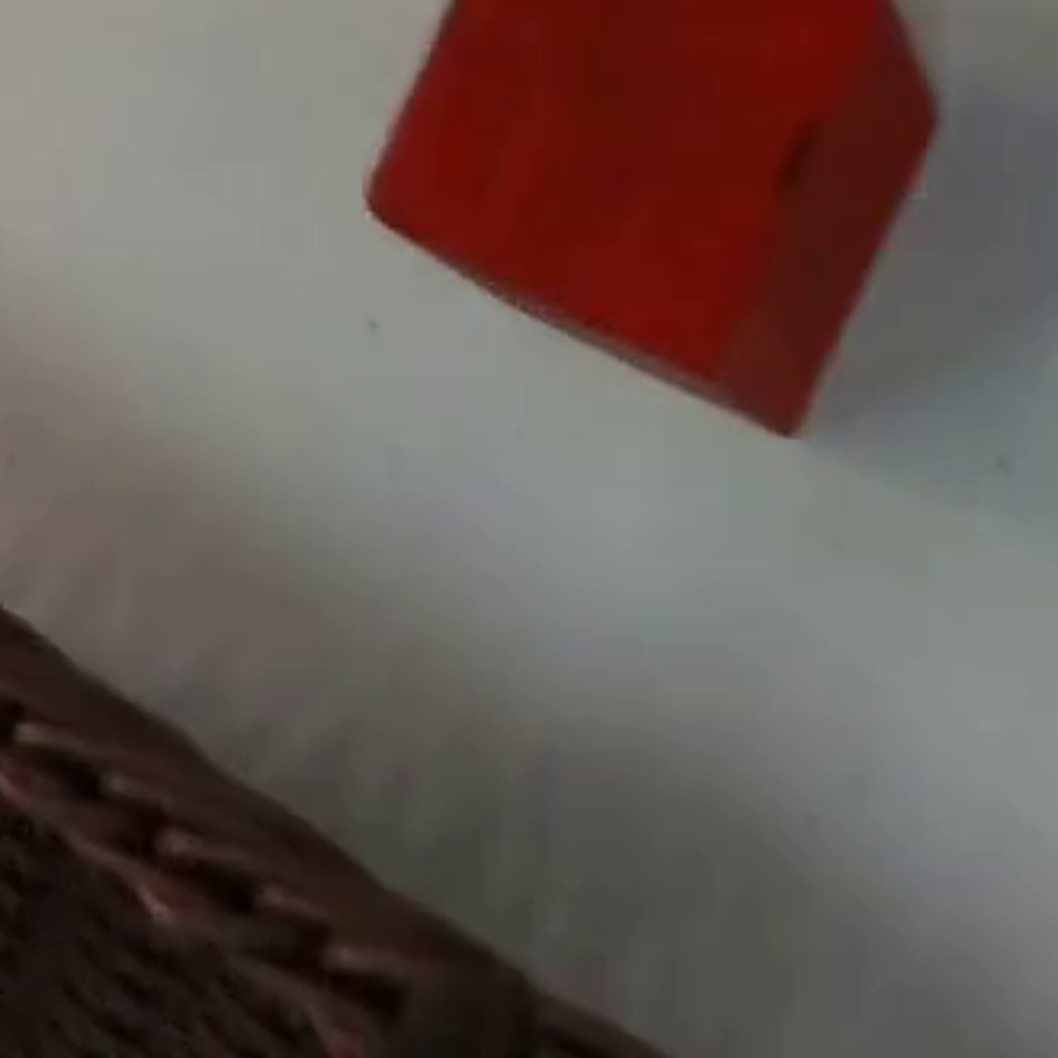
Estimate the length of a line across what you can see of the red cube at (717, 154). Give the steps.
Actual size ~ 6.3 cm
Endpoints: (439, 29), (883, 229)
Apparent size = sqrt((883 - 439)**2 + (229 - 29)**2) = 487 px
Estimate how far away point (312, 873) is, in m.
0.212
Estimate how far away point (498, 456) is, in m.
0.277
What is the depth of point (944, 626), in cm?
25.6
